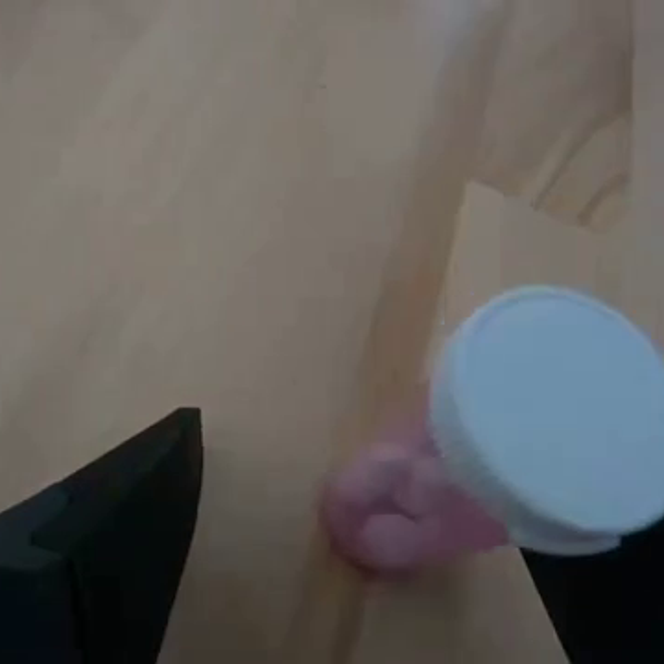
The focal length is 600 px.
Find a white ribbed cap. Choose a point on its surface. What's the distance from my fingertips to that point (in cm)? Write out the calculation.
Where the fingertips would meet: pixel (356, 442), depth ≈ 11.0 cm
White ribbed cap: pixel (561, 417), depth ≈ 5.9 cm
Ahead = object depth − fingertip depth = 5.9 − 11.0 = -5.1 cm
Right of the fingertips ≈ 1.6 cm
Down from the fingertips ≈ -1.1 cm
Distance = √(ahead² + right² + down²) = √((-5.1)² + 1.6² + (-1.1)²) = 5.5 cm
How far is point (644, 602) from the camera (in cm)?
6.8
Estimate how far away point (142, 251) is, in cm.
12.9
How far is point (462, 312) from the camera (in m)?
0.14
